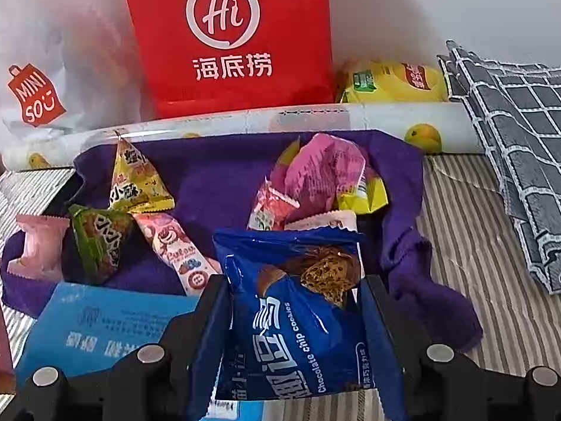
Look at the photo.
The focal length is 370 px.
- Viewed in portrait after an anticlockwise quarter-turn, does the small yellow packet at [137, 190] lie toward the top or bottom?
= bottom
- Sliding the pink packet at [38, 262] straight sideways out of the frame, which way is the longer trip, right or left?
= right
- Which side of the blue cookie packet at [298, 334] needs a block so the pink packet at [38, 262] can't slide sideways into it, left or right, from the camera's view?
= left
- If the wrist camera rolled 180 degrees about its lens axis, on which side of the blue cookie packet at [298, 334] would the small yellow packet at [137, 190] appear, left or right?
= right
